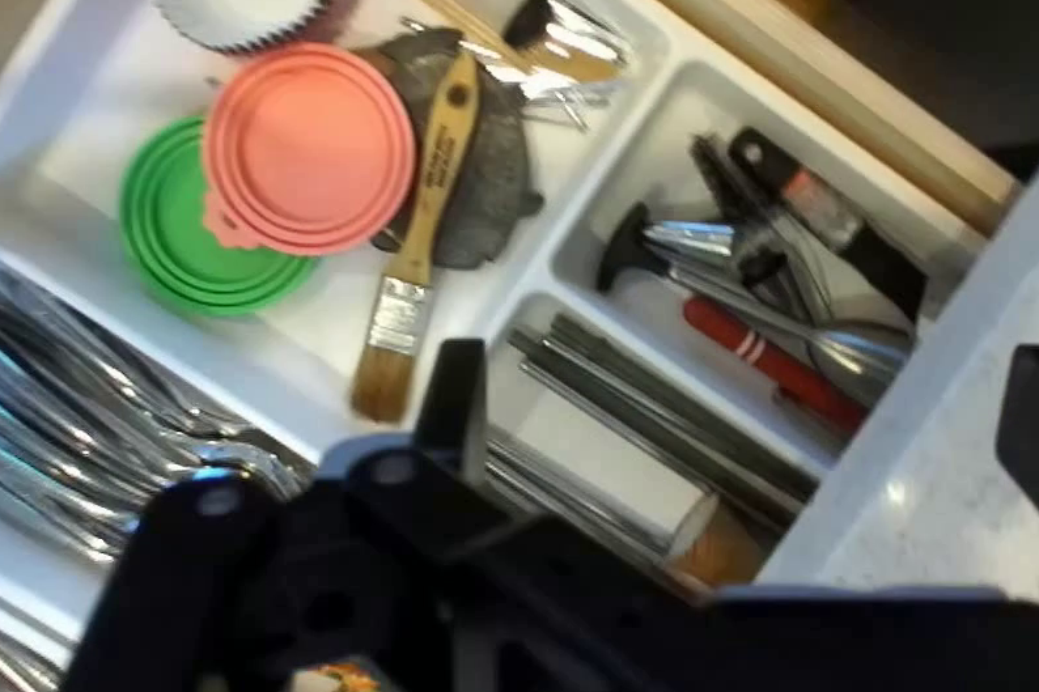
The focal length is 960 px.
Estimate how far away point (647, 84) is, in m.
0.408
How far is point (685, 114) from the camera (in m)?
0.435
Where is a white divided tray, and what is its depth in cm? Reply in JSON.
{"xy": [107, 77], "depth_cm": 43.0}
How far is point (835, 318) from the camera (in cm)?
44.3
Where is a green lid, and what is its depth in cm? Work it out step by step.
Location: (212, 280)
Opposite edges: (137, 155), (259, 307)
Apparent size = √((259 − 137)² + (307 − 155)²) = 195 px
Actual size ≈ 8.6 cm
Depth = focal length × actual size / apparent size = 960 × 8.6 / 195 = 42.3 cm
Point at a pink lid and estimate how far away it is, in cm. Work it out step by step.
Location: (312, 130)
Opposite edges: (204, 149), (414, 149)
Apparent size = 414 − 204 = 210 px
Actual size ≈ 9.1 cm
Depth = focal length × actual size / apparent size = 960 × 9.1 / 210 = 41.6 cm
